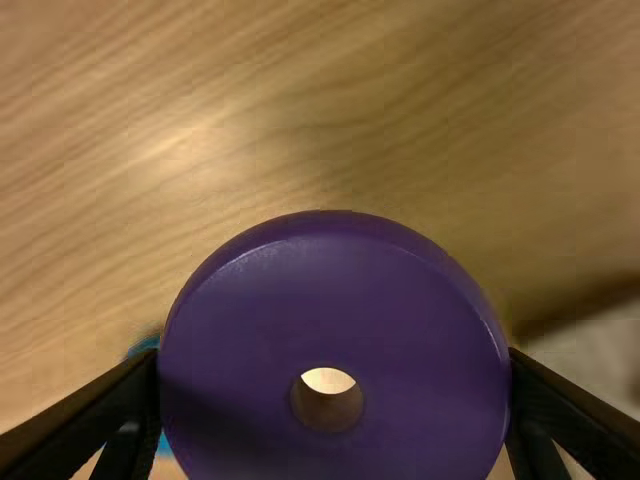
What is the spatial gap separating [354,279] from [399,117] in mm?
142

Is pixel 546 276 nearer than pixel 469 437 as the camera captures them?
No

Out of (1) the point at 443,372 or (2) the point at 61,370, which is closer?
(1) the point at 443,372

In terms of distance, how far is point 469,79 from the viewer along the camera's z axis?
19.2 centimetres

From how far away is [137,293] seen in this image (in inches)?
8.52

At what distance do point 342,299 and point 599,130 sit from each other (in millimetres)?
186

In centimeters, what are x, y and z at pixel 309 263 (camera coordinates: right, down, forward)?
(-0.3, 0.5, 7.6)

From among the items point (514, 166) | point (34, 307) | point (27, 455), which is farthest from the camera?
point (34, 307)

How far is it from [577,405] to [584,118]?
6.98 inches

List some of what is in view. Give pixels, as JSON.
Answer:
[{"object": "purple ring", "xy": [335, 274]}]

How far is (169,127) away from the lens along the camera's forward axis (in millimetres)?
205

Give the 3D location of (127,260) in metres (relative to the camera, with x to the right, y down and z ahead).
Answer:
(-0.108, 0.012, 0.215)

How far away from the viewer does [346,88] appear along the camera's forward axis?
19.7cm

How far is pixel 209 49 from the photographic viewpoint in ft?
0.655

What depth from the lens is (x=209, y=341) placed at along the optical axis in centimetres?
8.0

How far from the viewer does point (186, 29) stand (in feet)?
0.655

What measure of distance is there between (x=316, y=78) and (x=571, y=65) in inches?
4.90

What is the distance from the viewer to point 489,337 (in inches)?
2.99
